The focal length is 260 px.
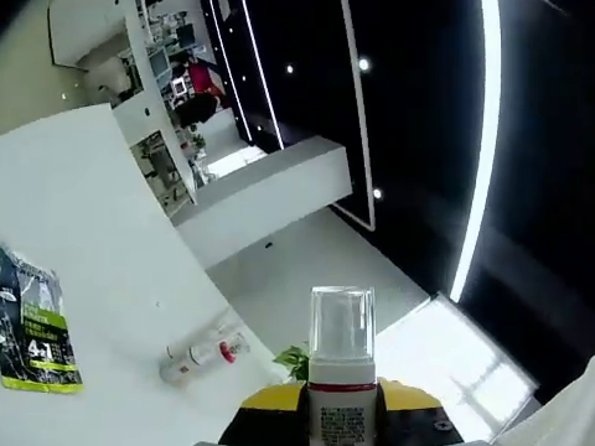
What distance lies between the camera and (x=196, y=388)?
17.65 inches

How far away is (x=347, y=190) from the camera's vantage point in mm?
3395

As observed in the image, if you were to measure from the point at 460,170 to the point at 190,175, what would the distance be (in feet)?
9.141

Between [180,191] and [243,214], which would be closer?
[243,214]

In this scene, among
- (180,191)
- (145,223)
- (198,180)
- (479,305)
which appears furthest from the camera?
(198,180)

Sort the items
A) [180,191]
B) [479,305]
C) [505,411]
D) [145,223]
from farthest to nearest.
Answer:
[180,191] → [479,305] → [505,411] → [145,223]

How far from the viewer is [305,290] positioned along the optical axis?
319.9 cm

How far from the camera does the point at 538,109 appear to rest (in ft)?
3.616

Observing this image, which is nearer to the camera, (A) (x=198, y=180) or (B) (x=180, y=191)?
(B) (x=180, y=191)

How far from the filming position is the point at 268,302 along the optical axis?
3.160 m

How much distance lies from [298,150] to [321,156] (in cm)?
39.2

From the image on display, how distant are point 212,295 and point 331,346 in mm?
1128

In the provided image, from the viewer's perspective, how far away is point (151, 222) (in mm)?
788

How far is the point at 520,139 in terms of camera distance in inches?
52.99

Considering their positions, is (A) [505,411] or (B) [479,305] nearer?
(A) [505,411]

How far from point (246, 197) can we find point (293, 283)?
1.262m

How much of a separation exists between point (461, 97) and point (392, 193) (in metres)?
1.574

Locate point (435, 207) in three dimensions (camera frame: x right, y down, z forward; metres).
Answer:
(1.450, -0.204, 2.513)

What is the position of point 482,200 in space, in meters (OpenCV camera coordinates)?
(1.300, -0.215, 1.532)

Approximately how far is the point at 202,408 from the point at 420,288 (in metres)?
2.998

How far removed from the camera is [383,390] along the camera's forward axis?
0.080 m

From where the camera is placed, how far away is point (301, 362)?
44.14 inches

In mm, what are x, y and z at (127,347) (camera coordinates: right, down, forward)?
(-285, 180, 321)
